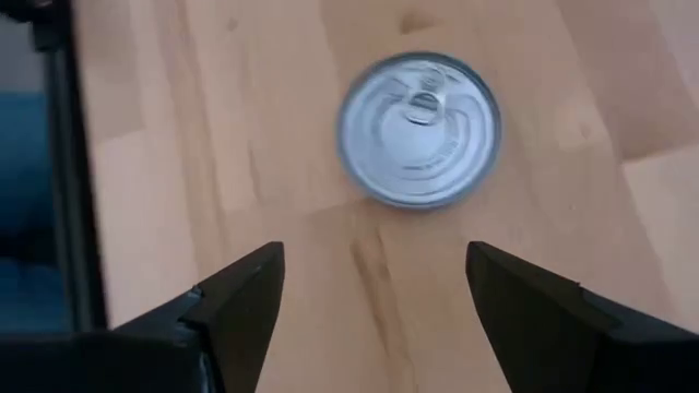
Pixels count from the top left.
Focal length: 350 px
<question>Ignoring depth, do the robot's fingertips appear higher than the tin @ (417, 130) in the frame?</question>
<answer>No</answer>
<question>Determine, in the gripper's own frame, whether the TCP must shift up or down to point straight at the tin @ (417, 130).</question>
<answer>Up</answer>
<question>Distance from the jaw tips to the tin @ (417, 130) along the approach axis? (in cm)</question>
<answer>Around 9.5 centimeters</answer>
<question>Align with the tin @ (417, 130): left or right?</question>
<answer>Right</answer>
